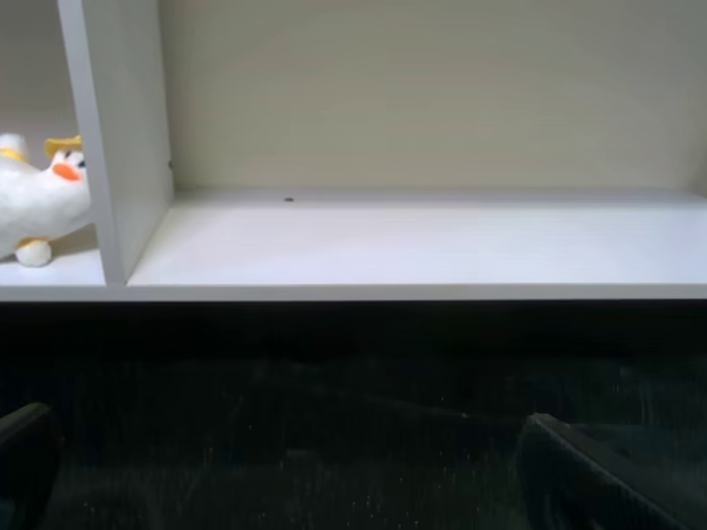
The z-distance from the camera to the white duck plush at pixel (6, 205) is 31 cm.
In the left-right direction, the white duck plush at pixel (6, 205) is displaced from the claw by 19 cm left.
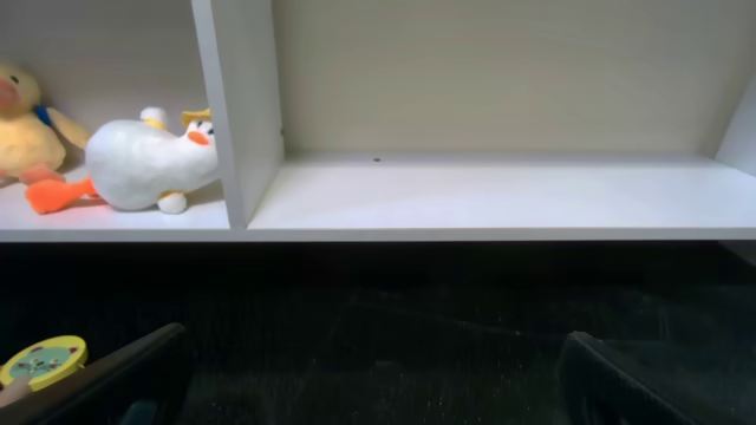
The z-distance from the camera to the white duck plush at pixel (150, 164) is 31 cm.
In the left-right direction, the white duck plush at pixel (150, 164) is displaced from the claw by 19 cm left.
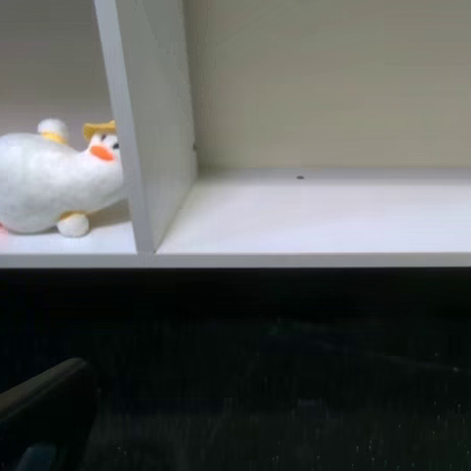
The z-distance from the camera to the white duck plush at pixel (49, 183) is 31 cm.
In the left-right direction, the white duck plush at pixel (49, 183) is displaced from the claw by 19 cm left.
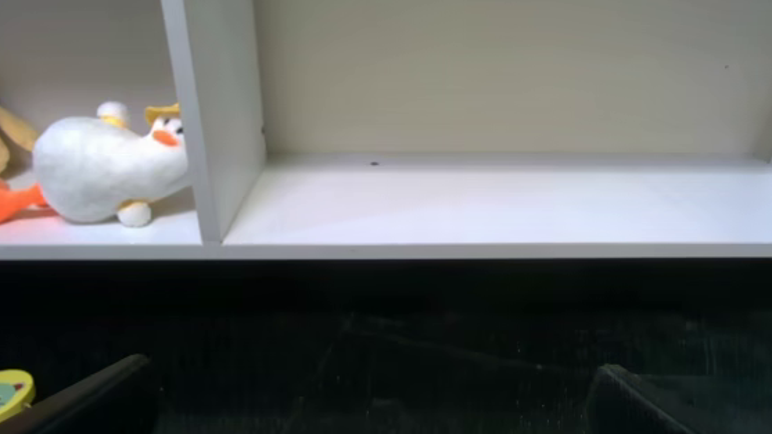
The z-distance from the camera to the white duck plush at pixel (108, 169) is 31 cm.
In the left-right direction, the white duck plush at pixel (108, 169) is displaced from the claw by 19 cm left.
